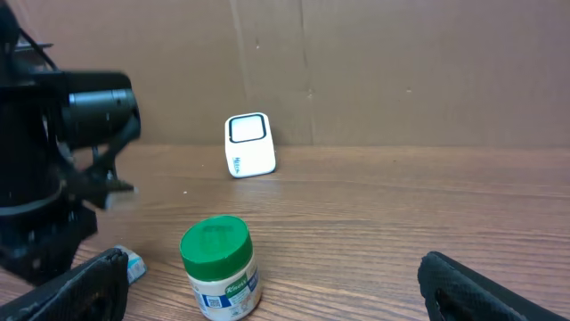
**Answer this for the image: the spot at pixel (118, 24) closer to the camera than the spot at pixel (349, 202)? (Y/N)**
N.

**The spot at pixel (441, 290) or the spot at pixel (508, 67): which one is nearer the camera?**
The spot at pixel (441, 290).

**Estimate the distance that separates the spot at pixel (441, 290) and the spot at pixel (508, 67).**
Roughly 55 centimeters.

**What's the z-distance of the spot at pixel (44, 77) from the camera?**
Roughly 22 centimeters.

